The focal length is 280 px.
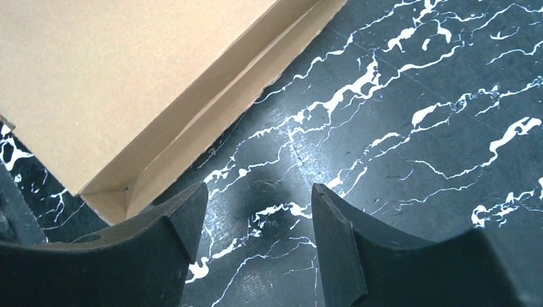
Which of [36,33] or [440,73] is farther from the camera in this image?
[440,73]

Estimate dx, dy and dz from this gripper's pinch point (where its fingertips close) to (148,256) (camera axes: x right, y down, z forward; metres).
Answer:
(-0.027, 0.011, -0.070)

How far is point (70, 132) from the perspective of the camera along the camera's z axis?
0.181 m

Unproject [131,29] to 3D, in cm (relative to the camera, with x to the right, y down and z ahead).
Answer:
(-9.4, -8.5, 18.4)

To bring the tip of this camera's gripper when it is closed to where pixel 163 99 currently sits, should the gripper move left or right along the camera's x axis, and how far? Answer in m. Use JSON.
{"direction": "left", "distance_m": 0.064}

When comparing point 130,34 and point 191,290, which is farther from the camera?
point 191,290

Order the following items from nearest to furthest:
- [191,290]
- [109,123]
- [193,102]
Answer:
[109,123]
[193,102]
[191,290]

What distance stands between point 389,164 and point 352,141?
38mm

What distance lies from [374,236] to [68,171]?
0.193m

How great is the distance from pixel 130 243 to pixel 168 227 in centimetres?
2.4

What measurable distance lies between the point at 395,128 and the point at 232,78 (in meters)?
0.149

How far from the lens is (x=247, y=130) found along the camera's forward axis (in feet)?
0.801

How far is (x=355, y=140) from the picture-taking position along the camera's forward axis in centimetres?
24.4

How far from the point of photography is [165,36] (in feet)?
0.604

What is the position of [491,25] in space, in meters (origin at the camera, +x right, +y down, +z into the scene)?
(0.199, -0.119, 0.250)

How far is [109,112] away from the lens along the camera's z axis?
7.16 inches

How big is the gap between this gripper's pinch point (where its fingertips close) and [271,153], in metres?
0.096

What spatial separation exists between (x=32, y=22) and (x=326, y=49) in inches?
8.63

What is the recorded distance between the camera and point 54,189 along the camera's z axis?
0.791ft

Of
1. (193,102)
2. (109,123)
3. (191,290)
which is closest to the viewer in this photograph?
(109,123)

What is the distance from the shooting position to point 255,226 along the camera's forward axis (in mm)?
240

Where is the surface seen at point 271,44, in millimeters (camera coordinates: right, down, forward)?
(-1, -99, 244)

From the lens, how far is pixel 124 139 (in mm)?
181

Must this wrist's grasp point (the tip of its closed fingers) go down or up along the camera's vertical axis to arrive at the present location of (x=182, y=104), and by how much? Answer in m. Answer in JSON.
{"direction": "up", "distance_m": 0.055}

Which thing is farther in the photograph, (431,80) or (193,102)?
(431,80)

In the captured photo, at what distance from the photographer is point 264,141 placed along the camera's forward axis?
244mm

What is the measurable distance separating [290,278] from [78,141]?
0.192 metres
